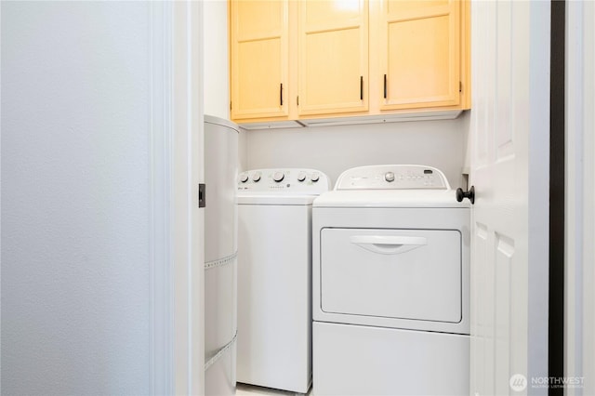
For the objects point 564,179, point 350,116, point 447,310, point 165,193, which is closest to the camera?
point 564,179

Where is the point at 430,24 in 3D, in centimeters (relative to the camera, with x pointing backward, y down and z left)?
(-187, -98, -75)

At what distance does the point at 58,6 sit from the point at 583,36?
3.74 feet

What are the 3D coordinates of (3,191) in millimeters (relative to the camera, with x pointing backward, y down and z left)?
(-923, -17, 820)

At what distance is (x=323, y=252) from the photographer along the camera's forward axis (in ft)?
4.96

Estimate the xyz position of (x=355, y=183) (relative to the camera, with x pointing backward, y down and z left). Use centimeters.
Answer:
(-205, -9, -36)

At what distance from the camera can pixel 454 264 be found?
4.42 feet

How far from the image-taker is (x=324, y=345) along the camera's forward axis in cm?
151

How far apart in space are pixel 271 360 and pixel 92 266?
3.48 ft

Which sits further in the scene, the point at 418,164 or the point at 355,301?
the point at 418,164

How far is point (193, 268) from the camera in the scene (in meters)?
0.80

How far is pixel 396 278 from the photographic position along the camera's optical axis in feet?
4.62

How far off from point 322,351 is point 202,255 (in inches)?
37.0

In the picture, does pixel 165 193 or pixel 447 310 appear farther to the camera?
pixel 447 310

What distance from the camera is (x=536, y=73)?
53 centimetres

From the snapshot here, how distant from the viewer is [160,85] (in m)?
0.75

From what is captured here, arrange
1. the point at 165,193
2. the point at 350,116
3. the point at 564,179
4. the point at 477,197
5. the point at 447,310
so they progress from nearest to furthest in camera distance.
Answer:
the point at 564,179 → the point at 165,193 → the point at 477,197 → the point at 447,310 → the point at 350,116

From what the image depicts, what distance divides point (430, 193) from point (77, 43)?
153 cm

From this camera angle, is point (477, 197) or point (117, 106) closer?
point (117, 106)

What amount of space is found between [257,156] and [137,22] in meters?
1.76

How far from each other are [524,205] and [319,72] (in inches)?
67.2

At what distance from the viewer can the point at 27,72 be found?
89 centimetres

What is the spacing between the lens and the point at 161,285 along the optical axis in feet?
2.46
